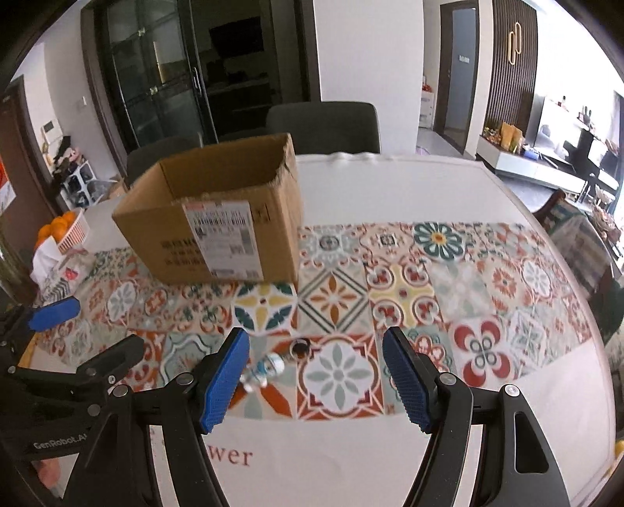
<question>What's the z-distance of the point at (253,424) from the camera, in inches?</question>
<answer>About 8.2 inches.</answer>
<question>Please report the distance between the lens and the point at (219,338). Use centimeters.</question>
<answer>About 27.8 centimeters.</answer>
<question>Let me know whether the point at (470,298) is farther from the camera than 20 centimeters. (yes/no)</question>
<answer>Yes.</answer>
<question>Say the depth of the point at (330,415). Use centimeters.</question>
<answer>About 21.3 centimeters.</answer>
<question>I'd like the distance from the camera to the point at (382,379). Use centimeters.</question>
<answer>About 23.3 centimeters.</answer>
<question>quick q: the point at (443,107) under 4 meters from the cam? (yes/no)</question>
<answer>Yes.</answer>
